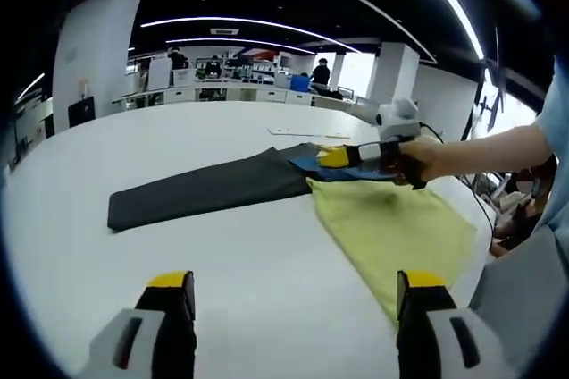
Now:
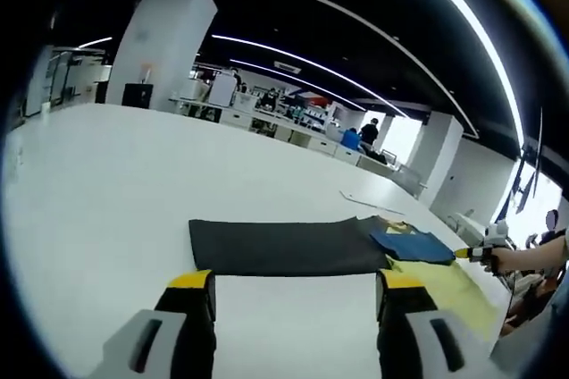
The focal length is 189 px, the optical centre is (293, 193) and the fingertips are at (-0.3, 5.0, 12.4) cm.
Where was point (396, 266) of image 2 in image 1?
[316, 187]
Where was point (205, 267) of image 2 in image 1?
[118, 226]
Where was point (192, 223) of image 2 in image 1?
[112, 197]
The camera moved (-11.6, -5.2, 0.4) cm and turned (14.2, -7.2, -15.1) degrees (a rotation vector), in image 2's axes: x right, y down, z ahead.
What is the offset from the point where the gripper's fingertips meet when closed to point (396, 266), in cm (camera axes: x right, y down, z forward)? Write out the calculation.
In image 1: (316, 187)
Lens distortion: too large to triangulate
Depth ≈ 27.9 cm
Right of the camera ≈ 18.0 cm
Down from the camera ≈ 12.8 cm
From the fingertips = (right, down, depth) − fingertips = (18.0, 12.8, 27.9) − (-0.3, 5.0, 12.4) = (18.3, 7.8, 15.5) cm
If I closed now, would that point be between the fingertips? no
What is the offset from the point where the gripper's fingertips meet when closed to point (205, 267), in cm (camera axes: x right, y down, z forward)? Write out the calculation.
In image 1: (118, 226)
Lens distortion: too large to triangulate
Depth ≈ 17.1 cm
Right of the camera ≈ -9.2 cm
Down from the camera ≈ 7.7 cm
From the fingertips = (right, down, depth) − fingertips = (-9.2, 7.7, 17.1) − (-0.3, 5.0, 12.4) = (-8.9, 2.7, 4.7) cm
If I closed now, would that point be between the fingertips? no
